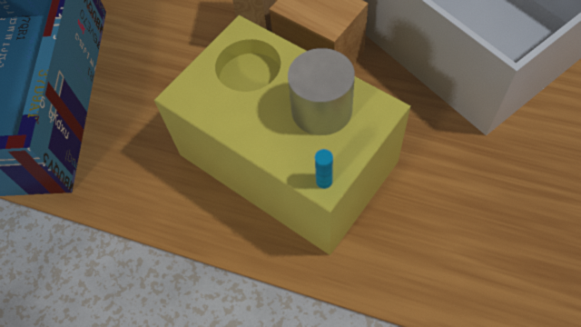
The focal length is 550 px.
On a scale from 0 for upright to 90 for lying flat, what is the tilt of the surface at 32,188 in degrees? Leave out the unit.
0
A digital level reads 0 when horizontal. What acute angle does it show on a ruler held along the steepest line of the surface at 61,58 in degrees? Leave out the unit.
90
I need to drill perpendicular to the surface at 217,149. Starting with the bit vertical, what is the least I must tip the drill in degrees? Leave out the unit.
90
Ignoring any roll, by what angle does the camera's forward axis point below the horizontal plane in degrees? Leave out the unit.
61
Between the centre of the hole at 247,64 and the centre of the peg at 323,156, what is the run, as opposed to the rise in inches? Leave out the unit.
3
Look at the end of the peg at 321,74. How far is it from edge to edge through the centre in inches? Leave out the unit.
1
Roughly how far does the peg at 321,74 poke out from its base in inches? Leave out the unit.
1
